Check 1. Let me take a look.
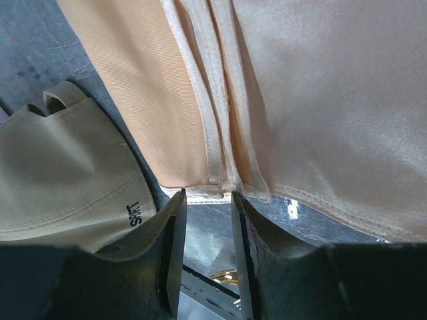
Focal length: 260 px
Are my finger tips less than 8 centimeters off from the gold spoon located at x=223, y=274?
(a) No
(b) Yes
(a) No
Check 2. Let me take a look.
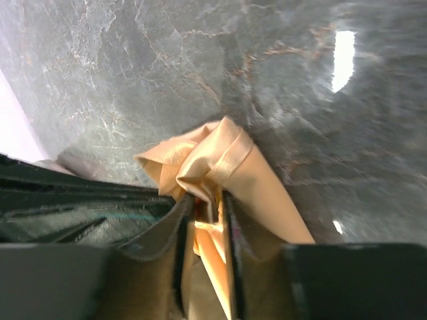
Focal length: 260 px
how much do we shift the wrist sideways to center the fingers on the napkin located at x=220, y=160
Right: 0.6 centimeters.
